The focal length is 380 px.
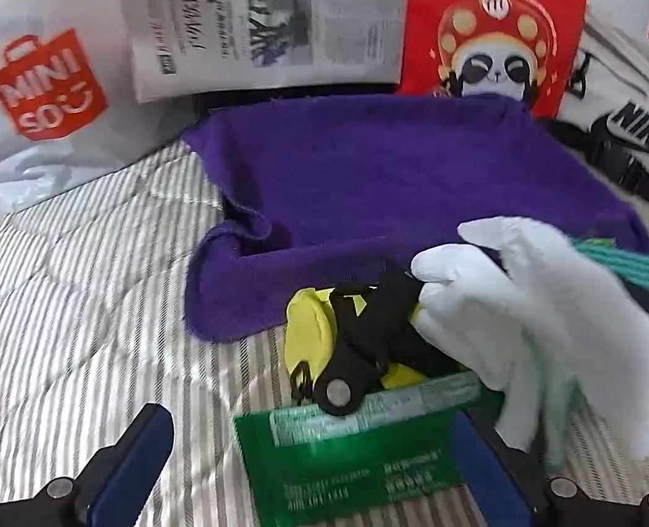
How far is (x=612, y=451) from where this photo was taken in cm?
15.2

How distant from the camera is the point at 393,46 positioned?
34.3cm

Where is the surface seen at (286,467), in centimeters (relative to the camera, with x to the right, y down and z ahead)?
(-1.5, 8.3, 14.0)

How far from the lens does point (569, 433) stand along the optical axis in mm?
163

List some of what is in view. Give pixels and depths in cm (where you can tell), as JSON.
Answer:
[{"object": "white glove", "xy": [553, 321], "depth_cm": 10.9}, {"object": "green packet", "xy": [348, 470], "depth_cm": 14.3}, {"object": "grey bag", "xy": [19, 61]}, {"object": "newspaper", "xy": [267, 5], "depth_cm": 29.4}]

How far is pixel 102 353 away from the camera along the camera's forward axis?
0.635 feet

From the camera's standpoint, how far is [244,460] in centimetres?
14.0

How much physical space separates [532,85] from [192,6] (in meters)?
0.382

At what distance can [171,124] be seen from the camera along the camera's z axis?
0.348m

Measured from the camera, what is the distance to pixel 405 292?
0.185m

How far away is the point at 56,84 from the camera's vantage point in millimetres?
219

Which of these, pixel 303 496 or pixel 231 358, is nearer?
pixel 303 496

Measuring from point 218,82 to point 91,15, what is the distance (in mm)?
132

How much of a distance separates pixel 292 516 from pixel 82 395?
0.134 m

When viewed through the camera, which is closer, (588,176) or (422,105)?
(588,176)

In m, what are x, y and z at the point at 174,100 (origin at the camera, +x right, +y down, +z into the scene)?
(-0.147, -0.167, 0.335)

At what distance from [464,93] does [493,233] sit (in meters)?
0.327
